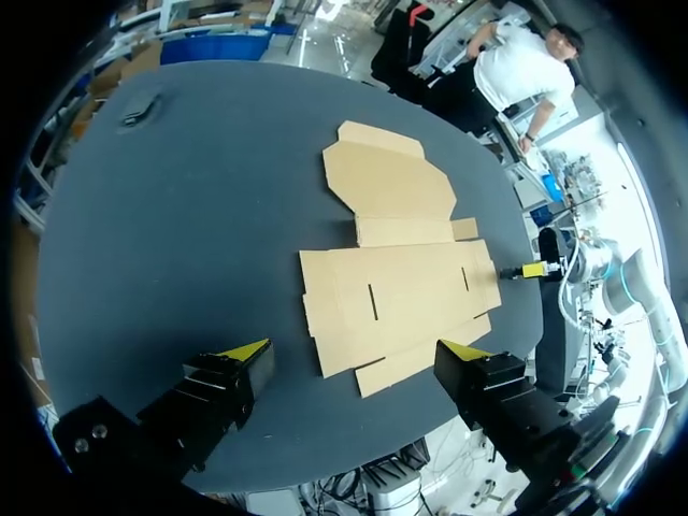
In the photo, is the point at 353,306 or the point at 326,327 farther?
the point at 353,306

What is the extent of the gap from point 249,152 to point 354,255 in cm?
19.5

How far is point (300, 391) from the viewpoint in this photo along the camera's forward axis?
0.679 ft

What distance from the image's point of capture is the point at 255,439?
16.9 cm

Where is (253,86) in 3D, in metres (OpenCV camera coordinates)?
(-0.177, -0.315, 0.275)

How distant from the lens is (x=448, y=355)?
0.308 feet

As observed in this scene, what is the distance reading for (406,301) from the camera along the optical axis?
0.296 meters

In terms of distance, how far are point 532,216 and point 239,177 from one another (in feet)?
13.345

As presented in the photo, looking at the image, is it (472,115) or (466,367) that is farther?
(472,115)

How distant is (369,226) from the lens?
11.75 inches

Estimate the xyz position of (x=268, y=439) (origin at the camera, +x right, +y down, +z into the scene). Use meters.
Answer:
(-0.090, 0.183, 0.175)

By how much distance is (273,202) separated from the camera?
0.247 meters

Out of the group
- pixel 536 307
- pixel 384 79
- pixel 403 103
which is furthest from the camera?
pixel 384 79

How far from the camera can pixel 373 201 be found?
1.028ft

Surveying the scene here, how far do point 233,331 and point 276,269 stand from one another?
0.263 feet

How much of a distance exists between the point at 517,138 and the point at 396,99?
1.262 metres

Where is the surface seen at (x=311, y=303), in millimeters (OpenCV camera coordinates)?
(-45, 40, 235)

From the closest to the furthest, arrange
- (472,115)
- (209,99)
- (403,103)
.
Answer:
1. (209,99)
2. (403,103)
3. (472,115)

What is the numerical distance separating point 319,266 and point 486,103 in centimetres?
147.4

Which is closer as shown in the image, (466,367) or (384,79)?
(466,367)

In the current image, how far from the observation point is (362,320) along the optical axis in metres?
0.260

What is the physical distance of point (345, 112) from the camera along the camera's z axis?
346 millimetres

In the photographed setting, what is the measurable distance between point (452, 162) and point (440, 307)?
0.352 meters
